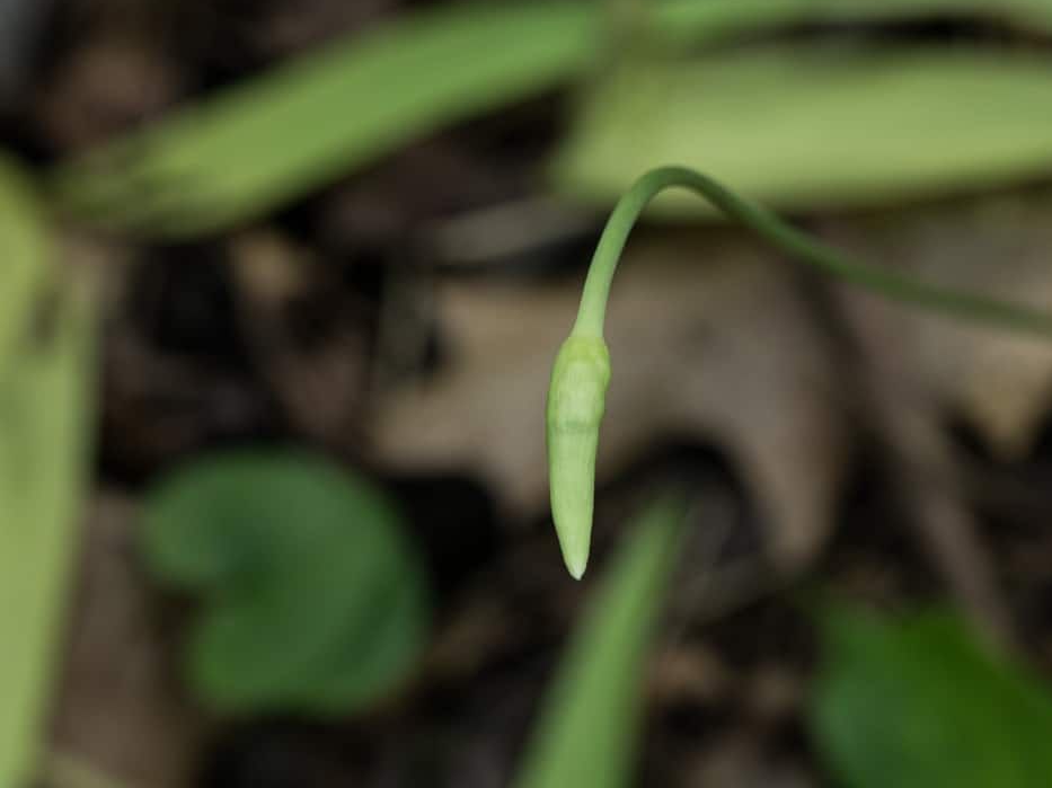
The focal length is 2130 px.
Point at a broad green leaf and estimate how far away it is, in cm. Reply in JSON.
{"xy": [392, 91], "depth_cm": 43.2}
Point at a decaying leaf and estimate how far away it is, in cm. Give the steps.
Position in the image: (663, 380)
Endpoints: (383, 392), (833, 383)
Apparent span = √((833 − 383)² + (392 − 383)²) = 450 px
True span ≈ 9.0 cm
Distance = focal length × true span ÷ apparent span = 2130 × 9.0 ÷ 450 = 42.6 cm
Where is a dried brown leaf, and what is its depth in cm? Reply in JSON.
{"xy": [1004, 266], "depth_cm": 41.9}
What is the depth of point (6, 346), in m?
0.406
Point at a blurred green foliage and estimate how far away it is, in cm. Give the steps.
Position in the image: (289, 582)
Endpoints: (177, 470), (391, 687)
Apparent span = √((391 − 177)² + (687 − 470)²) = 305 px
True span ≈ 5.6 cm
Distance = focal length × true span ÷ apparent span = 2130 × 5.6 ÷ 305 = 39.1 cm
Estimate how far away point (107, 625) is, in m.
0.415
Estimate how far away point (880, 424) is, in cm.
41.2
